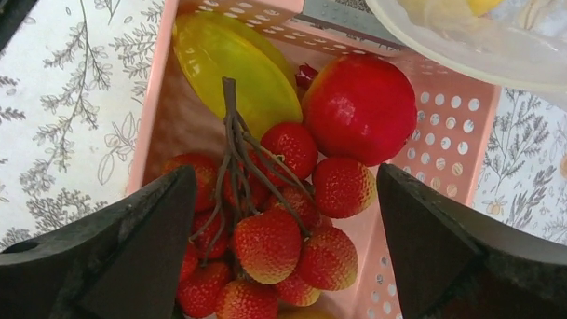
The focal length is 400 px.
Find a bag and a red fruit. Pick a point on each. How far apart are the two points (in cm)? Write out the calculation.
Bag: pixel (559, 16), depth ≈ 38.0 cm
Red fruit: pixel (358, 99), depth ≈ 23.6 cm
Gap across the image ≈ 23.4 cm
Depth gap = 38.0 − 23.6 = 14.4 cm
Straight-line distance = √(gap across the image² + depth gap²) = √(23.4² + 14.4²) = 27.5 cm
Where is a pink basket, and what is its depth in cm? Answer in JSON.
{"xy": [441, 155], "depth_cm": 28.4}
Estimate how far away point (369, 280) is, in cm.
33.2
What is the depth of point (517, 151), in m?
0.386
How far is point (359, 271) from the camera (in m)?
0.341
